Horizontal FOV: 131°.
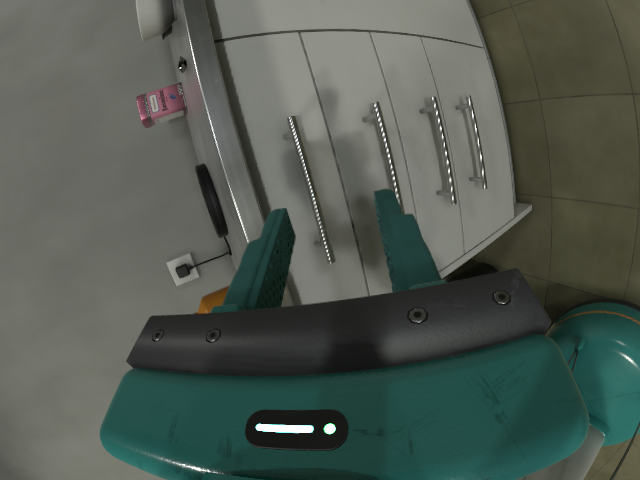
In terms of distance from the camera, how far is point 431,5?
1.430 ft

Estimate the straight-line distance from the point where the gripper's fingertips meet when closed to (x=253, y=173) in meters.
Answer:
0.23

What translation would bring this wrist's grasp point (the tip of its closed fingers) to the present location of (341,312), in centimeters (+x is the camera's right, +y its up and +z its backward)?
(-0.2, -3.1, 8.8)

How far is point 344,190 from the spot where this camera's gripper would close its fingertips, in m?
0.28

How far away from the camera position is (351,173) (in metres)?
0.42

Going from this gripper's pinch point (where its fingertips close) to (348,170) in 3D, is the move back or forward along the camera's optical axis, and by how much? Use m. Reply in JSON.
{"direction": "forward", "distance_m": 0.262}

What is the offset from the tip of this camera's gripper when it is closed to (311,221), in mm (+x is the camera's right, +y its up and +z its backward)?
(-19, 13, -250)

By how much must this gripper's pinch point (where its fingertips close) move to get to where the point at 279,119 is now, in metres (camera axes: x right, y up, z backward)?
(-0.063, 0.151, -0.203)

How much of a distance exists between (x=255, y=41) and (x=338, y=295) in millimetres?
408

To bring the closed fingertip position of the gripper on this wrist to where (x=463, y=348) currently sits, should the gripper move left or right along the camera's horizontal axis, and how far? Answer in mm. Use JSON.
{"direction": "right", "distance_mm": 21}

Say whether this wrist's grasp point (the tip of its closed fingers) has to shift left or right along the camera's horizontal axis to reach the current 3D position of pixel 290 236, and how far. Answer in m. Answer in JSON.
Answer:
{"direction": "left", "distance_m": 0.023}

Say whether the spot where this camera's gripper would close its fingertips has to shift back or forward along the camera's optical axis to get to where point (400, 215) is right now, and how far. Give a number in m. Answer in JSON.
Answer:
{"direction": "back", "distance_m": 0.037}

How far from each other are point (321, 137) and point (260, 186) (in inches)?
4.52

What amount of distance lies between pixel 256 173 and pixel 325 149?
4.26 inches

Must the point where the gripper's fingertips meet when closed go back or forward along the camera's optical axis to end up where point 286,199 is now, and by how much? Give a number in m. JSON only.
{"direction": "forward", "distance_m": 0.228}

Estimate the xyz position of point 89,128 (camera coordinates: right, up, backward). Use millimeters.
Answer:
(-694, 336, -591)

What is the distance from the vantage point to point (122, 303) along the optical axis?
0.72m

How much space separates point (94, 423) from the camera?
688 millimetres

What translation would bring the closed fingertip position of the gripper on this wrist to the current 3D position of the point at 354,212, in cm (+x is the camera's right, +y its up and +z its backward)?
(4.7, 2.9, -27.9)

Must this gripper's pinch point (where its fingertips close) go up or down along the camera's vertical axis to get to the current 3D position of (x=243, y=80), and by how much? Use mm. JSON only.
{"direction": "up", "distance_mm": 200}
